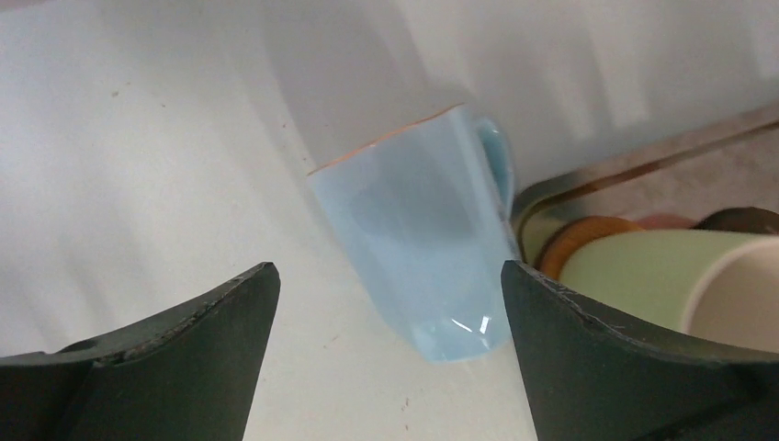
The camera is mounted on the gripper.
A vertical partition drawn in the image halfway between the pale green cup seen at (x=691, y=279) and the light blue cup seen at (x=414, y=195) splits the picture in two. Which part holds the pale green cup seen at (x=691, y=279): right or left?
right

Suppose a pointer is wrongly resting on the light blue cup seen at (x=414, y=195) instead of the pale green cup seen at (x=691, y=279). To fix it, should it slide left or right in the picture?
right

